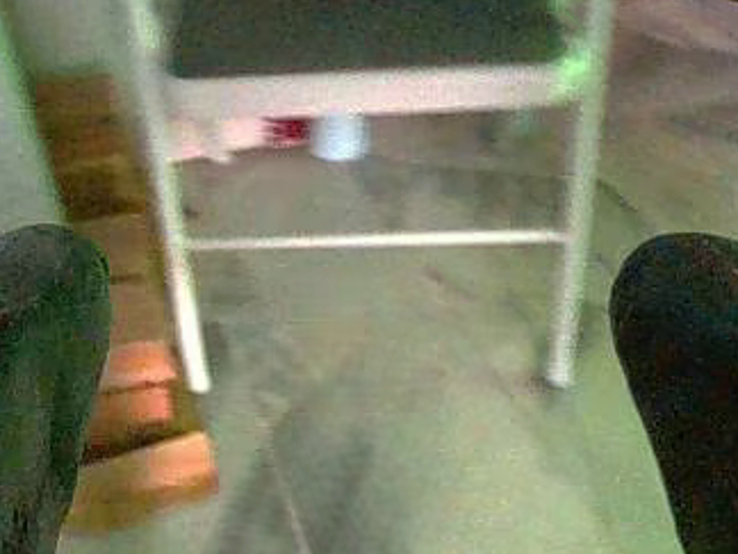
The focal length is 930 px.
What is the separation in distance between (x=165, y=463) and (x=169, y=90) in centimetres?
36.9

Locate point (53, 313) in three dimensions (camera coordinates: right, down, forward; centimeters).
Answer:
(-2.8, 0.3, 8.1)

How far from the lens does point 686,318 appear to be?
89 mm

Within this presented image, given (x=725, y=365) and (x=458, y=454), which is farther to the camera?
(x=458, y=454)

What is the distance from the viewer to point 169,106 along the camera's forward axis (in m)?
0.814

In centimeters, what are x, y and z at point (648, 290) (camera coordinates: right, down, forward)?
(2.8, 0.1, 9.7)

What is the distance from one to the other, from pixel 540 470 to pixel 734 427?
913 mm

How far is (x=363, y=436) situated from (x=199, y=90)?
0.410 metres

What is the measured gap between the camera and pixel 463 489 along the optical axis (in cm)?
95.1

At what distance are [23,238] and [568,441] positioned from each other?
0.940 m

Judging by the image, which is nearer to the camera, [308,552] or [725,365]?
[725,365]

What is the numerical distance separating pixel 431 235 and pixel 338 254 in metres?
0.242

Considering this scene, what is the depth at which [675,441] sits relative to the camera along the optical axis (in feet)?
0.304

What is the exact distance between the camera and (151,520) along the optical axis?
927 millimetres

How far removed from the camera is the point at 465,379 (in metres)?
1.036

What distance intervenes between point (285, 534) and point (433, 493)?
0.504ft

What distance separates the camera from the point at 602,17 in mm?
815

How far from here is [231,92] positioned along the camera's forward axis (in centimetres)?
79.7

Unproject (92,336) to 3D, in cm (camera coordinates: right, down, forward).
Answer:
(-2.9, 0.6, 9.4)

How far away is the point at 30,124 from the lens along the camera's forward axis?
0.746 m
